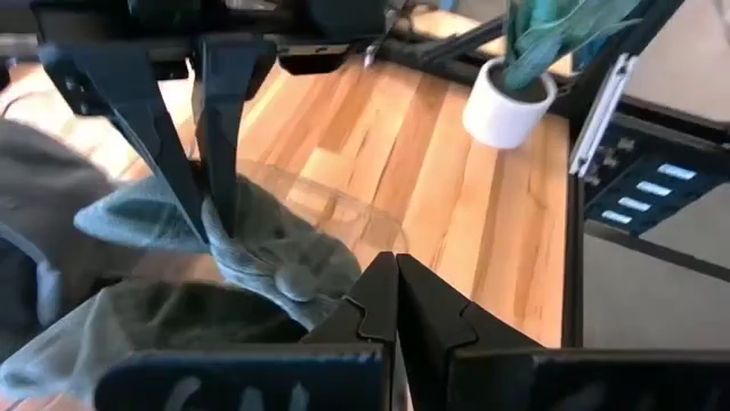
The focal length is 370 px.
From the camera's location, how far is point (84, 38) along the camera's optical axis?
0.12 m

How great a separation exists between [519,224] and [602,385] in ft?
1.37

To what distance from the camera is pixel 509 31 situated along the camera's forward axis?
1.330ft

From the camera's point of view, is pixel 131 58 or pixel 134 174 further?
pixel 134 174

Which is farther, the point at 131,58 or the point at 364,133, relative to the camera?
the point at 364,133

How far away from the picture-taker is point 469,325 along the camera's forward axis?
65mm

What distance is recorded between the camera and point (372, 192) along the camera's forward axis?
429 millimetres

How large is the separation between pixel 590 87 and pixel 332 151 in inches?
13.95

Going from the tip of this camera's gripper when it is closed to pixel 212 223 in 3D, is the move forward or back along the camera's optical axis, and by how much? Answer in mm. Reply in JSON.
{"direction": "forward", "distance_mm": 37}

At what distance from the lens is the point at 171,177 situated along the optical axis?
14.1cm

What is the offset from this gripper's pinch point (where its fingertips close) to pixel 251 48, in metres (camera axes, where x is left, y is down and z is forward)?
(0.055, -0.081, 0.033)

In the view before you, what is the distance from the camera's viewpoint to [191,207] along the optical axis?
145mm

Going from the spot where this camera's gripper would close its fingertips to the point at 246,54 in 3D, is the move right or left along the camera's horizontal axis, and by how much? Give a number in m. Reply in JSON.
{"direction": "left", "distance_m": 0.057}

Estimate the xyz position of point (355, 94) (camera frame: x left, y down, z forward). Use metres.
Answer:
(0.017, -0.160, 0.517)

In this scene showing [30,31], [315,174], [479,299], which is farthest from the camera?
[315,174]

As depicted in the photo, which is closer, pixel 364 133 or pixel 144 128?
pixel 144 128

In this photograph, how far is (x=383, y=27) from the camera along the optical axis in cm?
17.0

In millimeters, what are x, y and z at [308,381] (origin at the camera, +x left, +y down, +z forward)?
(6, 17, 36)

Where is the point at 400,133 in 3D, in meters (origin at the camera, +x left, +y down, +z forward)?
(-0.044, -0.099, 0.485)

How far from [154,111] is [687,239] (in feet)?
6.22

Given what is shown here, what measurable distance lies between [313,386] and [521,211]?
0.44 metres

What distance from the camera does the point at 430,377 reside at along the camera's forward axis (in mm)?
71

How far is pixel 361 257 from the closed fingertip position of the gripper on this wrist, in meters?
0.28

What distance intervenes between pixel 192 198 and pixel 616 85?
1.657 ft

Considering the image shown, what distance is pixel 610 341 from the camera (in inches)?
47.14

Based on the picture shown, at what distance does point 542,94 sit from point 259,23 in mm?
391

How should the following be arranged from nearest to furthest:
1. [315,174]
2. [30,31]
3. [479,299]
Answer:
[30,31] < [479,299] < [315,174]
